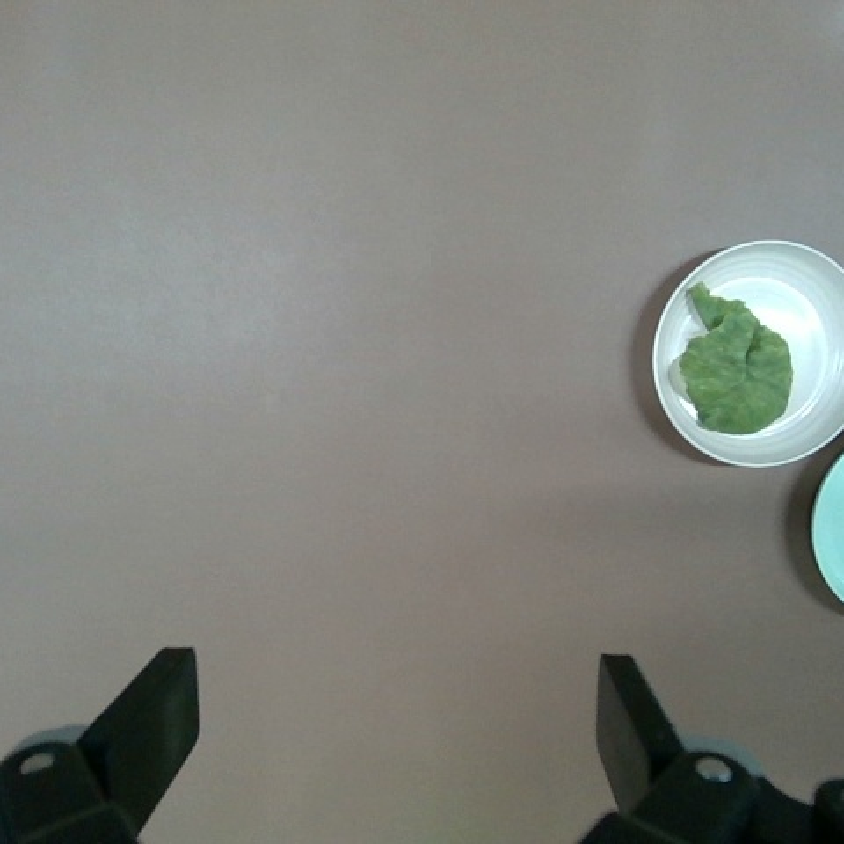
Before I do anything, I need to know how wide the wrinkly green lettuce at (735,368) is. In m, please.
0.096 m

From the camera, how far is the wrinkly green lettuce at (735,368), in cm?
59.5 cm

